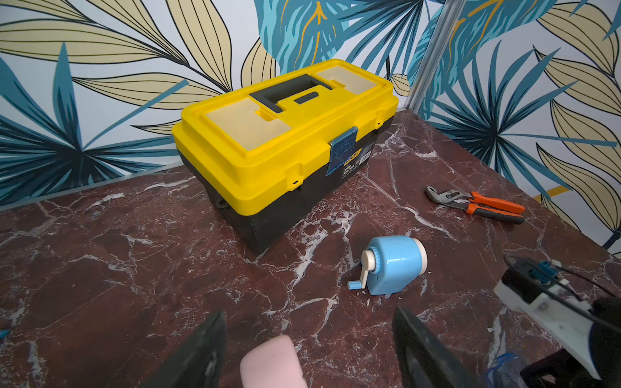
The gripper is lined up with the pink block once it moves 37mm left and 143mm down.
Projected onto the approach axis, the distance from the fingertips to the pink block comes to 51mm.
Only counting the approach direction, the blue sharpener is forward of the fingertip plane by 157mm.
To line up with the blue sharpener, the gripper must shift right.
